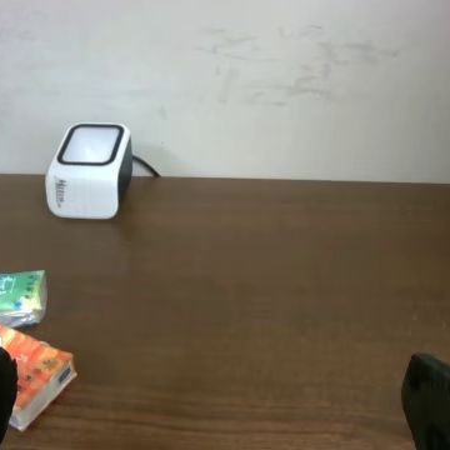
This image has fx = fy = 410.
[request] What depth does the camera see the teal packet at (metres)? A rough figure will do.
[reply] about 0.33 m
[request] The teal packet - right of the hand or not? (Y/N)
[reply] N
